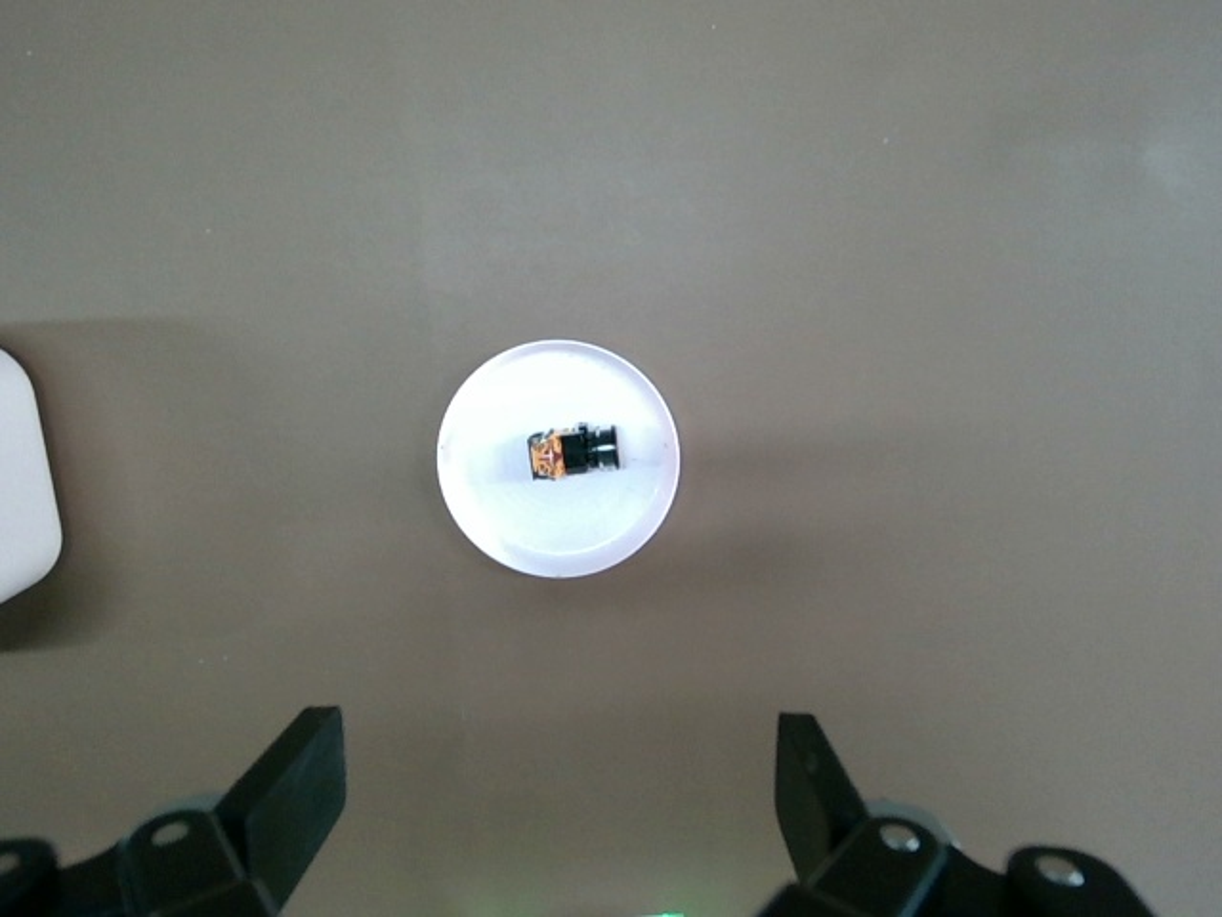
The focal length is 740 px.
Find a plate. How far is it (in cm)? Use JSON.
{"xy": [579, 524], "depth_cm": 59.2}
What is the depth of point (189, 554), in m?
0.593
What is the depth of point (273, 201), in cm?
54.3
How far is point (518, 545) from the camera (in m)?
0.591
